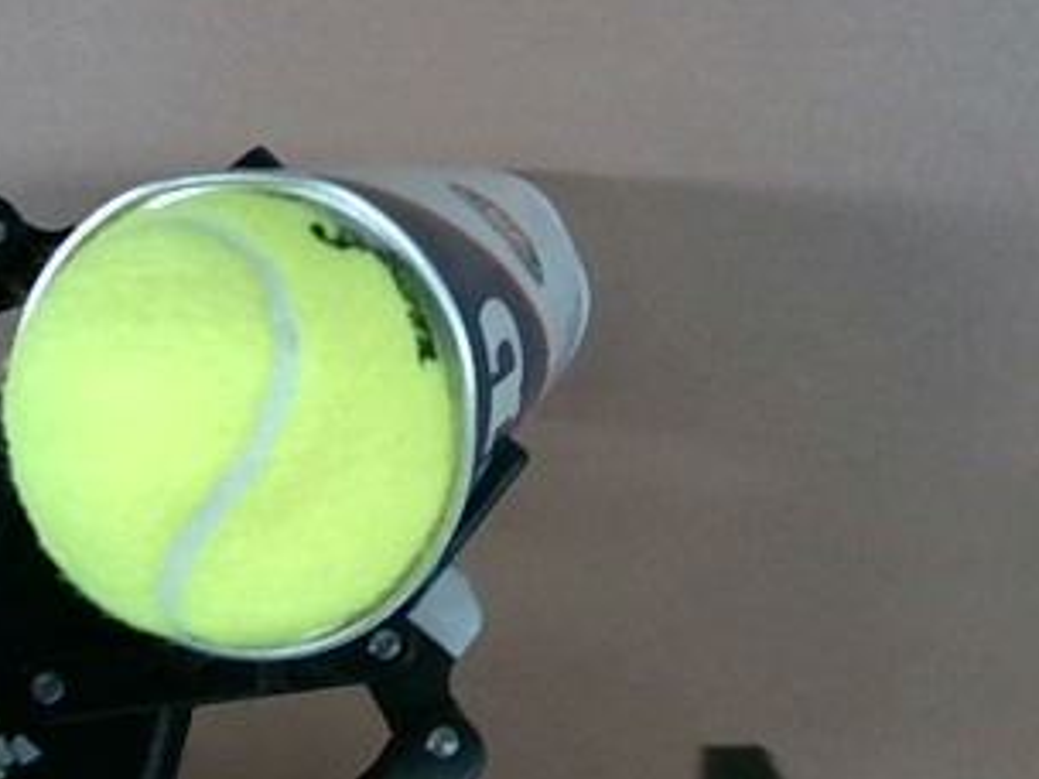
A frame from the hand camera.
the fuzzy yellow-green tennis ball depth value (centimeters):
18
estimated width of the fuzzy yellow-green tennis ball (centimeters):
6
